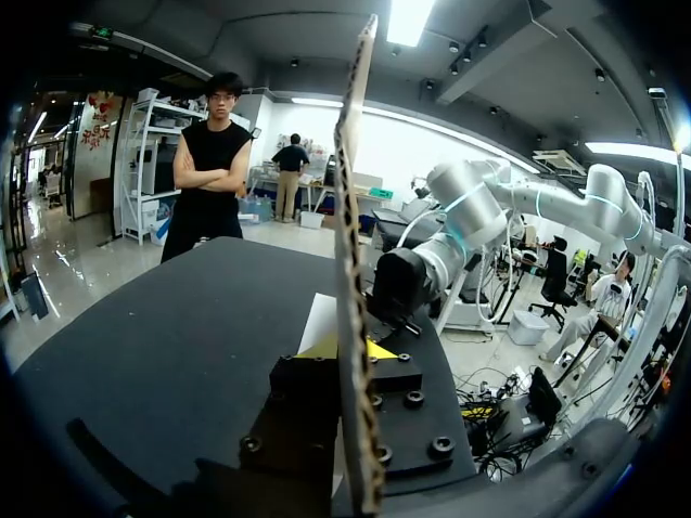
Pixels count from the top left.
The surface at x=517, y=306: how much farther than the surface at x=529, y=254? A rough figure will do.
By about 0.9m.
What's the z-distance of the surface at x=277, y=124 from the camera? A rough figure will do.
I'd estimate 4.3m.
Let me know the depth of the surface at x=522, y=284. A rough figure will do.
The depth is 3.5m.
The surface at x=170, y=163 is how far from the camera? A rough figure will do.
I'd say 2.3m.
Looking at this photo, would you say the surface at x=381, y=64 is nearer to the camera than the surface at x=196, y=263?
No
Taking depth into account, what's the distance between the surface at x=381, y=64 and the surface at x=529, y=254? A rough figure will do.
I'd say 4.0m.
